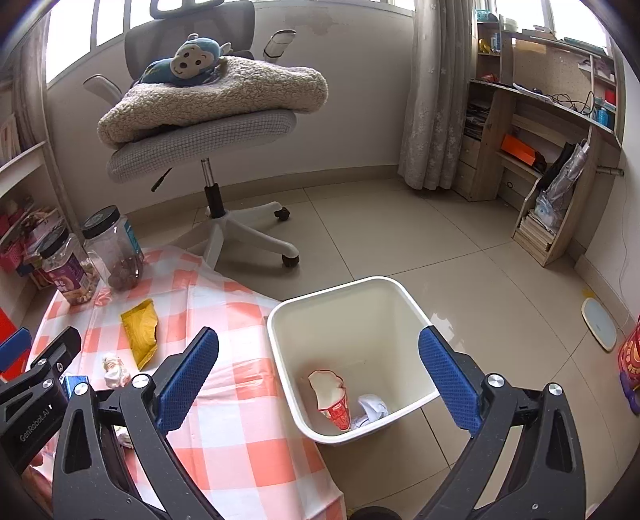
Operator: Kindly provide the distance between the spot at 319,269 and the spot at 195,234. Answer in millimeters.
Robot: 456 millimeters
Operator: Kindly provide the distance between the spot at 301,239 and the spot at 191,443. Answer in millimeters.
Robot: 816 millimeters
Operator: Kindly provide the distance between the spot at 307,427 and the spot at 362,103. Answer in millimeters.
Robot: 1376 millimeters
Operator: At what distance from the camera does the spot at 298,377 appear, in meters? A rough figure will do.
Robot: 0.48 meters
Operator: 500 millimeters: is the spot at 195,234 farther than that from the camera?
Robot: Yes
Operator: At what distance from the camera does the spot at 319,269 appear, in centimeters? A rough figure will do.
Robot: 83 centimeters
